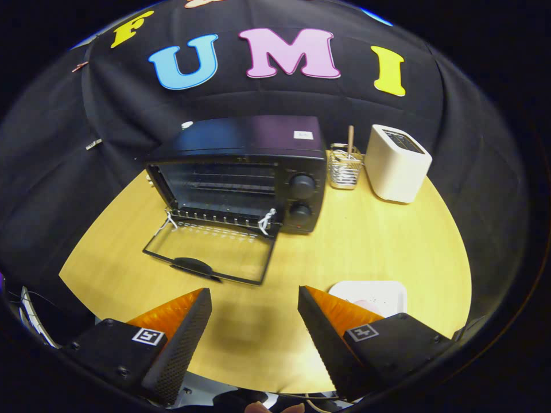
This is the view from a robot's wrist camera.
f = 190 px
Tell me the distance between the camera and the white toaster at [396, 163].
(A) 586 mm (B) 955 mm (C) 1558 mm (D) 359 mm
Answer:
D
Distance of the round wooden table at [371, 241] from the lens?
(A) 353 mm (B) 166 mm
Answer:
A
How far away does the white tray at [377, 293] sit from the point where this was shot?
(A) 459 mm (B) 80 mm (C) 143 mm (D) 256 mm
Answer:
D
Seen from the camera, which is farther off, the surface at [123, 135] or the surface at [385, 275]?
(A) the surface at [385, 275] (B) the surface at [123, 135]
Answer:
B
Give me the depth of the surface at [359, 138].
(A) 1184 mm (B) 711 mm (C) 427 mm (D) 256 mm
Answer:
B
